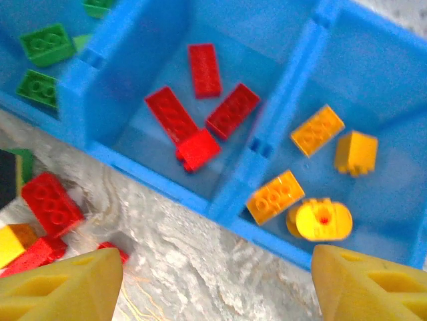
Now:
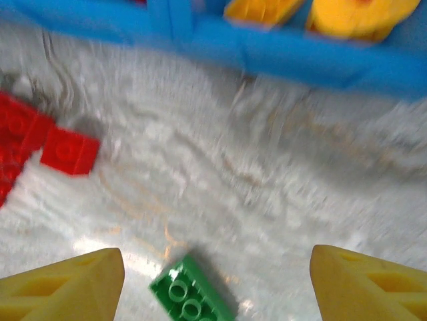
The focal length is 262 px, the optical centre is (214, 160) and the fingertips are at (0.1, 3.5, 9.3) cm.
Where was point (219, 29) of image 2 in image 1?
[247, 226]
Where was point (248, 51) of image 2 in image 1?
[256, 241]
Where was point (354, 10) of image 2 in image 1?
[318, 225]
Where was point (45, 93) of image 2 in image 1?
[93, 205]
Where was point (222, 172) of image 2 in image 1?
[214, 300]
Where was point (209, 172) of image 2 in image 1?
[205, 298]
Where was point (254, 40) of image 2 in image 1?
[263, 240]
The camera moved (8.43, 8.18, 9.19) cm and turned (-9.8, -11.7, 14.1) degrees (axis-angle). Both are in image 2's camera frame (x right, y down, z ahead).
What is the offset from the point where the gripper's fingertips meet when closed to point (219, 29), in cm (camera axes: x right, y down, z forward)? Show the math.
Same point in image 1: (247, 226)
Lens distortion: small
Corrected for the turn = (247, 226) rotated by (9.8, 11.7, -14.1) degrees = (312, 165)
Shift in y = 165 − 29 = 136 px
Pixels from centre = 165 − 160 = 5 px
Depth = (focal length × move down − pixels from centre × move ahead) ÷ shift = (262 × 8.18 − 5 × 9.19) ÷ 136 = (2143.16 − 45.95) ÷ 136 = 2097.21 ÷ 136 = 15.4 cm
Right of the camera = (x − centre x) × depth ÷ focal length = (219 − 214) × 15.4 ÷ 262 = 0.3 cm
Down from the camera = (y − centre y) × depth ÷ focal length = (29 − 160) × 15.4 ÷ 262 = -7.7 cm
Offset = (right, down, depth) − fingertips = (0.3, -7.7, 15.4) − (0.1, 3.5, 9.3) = (0.2, -11.2, 6.1) cm
Is that point where the fingertips would close? no
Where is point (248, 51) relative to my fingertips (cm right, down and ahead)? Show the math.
Same point in image 1: (256, 241)
Lens distortion: small
Corrected for the turn = (256, 241) rotated by (9.8, 11.7, -14.1) degrees = (325, 178)
Shift in y = 178 − 51 = 127 px
Pixels from centre = 178 − 160 = 18 px
Depth = (focal length × move down − pixels from centre × move ahead) ÷ shift = (262 × 8.18 − 18 × 9.19) ÷ 127 = (2143.16 − 165.42) ÷ 127 = 1977.74 ÷ 127 = 15.6 cm
Right of the camera = (x − centre x) × depth ÷ focal length = (248 − 214) × 15.6 ÷ 262 = 2.0 cm
Down from the camera = (y − centre y) × depth ÷ focal length = (51 − 160) × 15.6 ÷ 262 = -6.5 cm
Offset = (right, down, depth) − fingertips = (2.0, -6.5, 15.6) − (0.1, 3.5, 9.3) = (1.9, -10.0, 6.3) cm
Is that point where the fingertips would close? no
